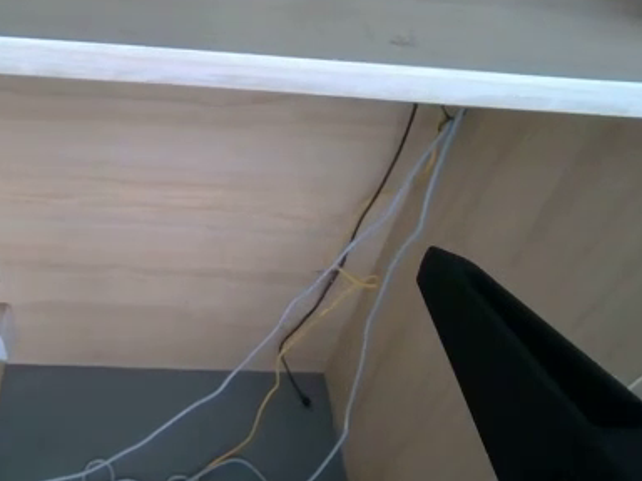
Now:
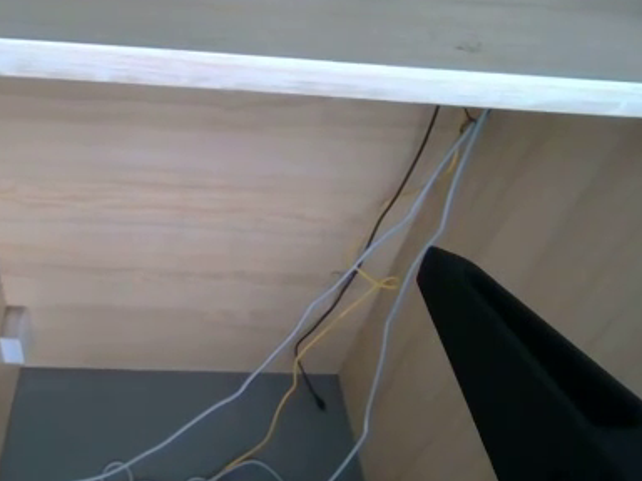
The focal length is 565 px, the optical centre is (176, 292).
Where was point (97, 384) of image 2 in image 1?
[81, 382]
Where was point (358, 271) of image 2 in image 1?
[339, 270]
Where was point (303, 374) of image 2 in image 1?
[287, 372]
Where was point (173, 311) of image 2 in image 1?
[156, 309]
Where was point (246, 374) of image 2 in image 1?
[227, 372]
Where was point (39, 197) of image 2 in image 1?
[18, 194]
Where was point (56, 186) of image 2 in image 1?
[35, 182]
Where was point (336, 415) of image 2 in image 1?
[320, 413]
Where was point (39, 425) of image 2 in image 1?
[22, 421]
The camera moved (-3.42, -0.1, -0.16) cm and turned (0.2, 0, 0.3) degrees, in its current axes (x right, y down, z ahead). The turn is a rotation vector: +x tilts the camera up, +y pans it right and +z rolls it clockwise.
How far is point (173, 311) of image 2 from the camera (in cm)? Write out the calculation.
Same point in image 1: (156, 309)
Lens distortion: small
With the camera's turn undone = (156, 309) rotated by (-0.2, 0, -0.3) degrees = (156, 311)
Disparity in x = 156 - 173 = -17 px
Pixels from centre = 156 - 176 = -20 px
Depth = (focal length * move right - pixels from centre * move ahead) / disparity = (565 * (-3.42) - (-20) * (-0.16)) / (-17) = (-1932.3 - 3.2) / (-17) = -1935.5 / (-17) = 113.9 cm
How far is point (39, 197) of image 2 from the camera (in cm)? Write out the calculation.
Same point in image 1: (18, 194)
Lens distortion: small
With the camera's turn undone = (18, 194) rotated by (-0.2, 0, -0.3) degrees = (18, 197)
Disparity in x = 18 - 39 = -21 px
Pixels from centre = 18 - 176 = -158 px
Depth = (focal length * move right - pixels from centre * move ahead) / disparity = (565 * (-3.42) - (-158) * (-0.16)) / (-21) = (-1932.3 - 25.28) / (-21) = -1957.58 / (-21) = 93.2 cm
